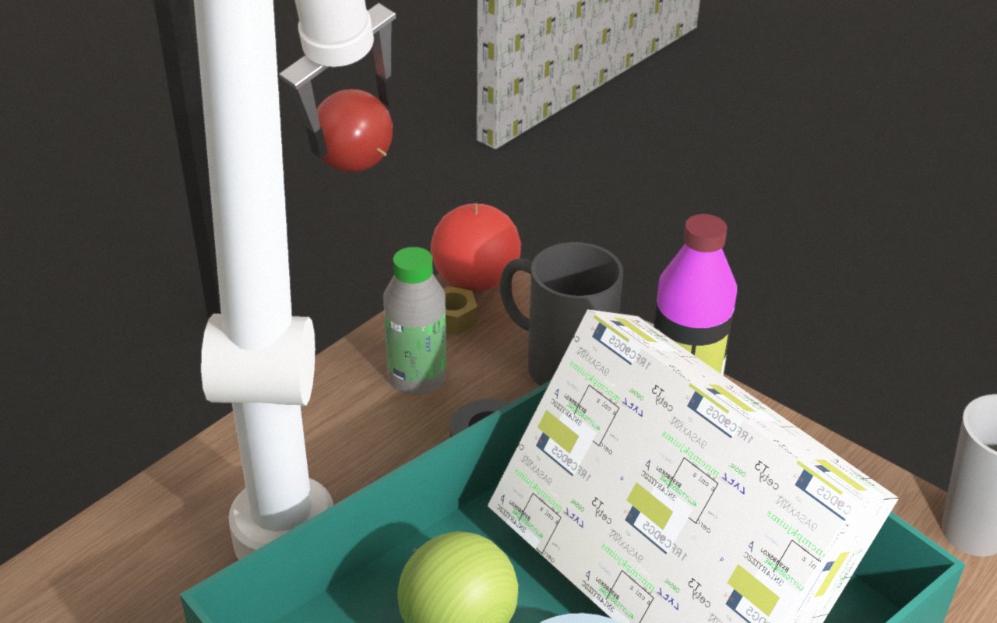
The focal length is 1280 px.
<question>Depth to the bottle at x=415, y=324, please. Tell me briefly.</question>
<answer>Around 100.2 centimetres.</answer>
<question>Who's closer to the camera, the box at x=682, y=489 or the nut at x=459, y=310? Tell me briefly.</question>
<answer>I'd say the box.</answer>
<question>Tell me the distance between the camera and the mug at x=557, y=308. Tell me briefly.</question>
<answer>Its depth is about 99.8 centimetres.</answer>
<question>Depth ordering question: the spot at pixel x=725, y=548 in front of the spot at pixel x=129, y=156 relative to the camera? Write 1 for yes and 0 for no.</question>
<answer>1</answer>
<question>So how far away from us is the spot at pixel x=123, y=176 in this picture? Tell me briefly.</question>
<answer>Roughly 274.1 centimetres.</answer>
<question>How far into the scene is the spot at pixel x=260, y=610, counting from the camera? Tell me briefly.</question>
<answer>Depth: 85.4 centimetres.</answer>
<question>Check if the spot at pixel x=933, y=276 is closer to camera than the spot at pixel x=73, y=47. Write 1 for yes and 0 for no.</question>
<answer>1</answer>
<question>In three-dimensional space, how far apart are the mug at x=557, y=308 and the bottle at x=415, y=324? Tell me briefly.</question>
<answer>Roughly 11.1 centimetres in a straight line.</answer>
